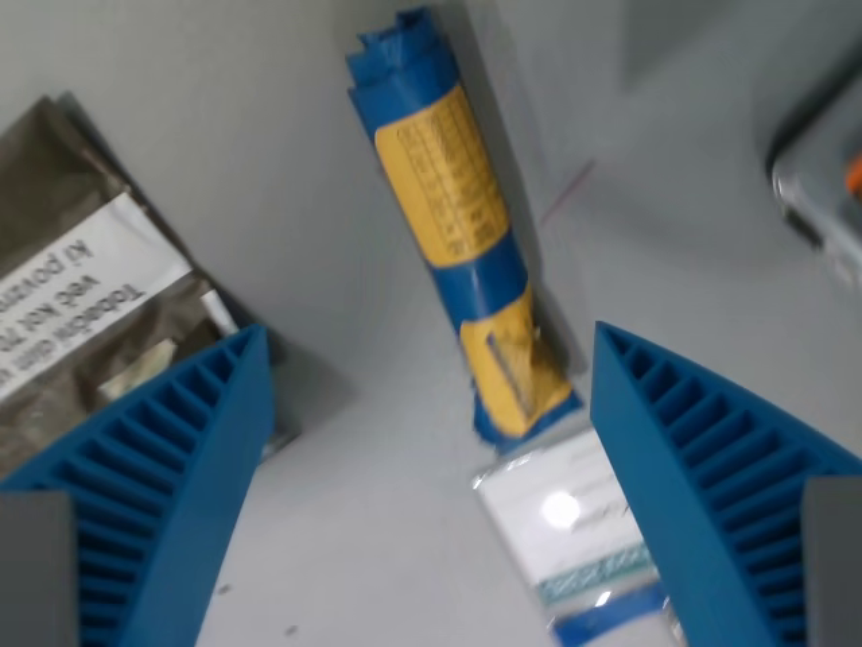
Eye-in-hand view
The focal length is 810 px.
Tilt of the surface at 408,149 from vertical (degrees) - 62 deg
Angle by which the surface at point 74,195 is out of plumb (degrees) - 86 deg
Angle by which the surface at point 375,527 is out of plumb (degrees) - 90 deg
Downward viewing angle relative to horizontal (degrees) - 68 deg
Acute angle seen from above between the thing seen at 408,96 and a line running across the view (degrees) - 68 deg
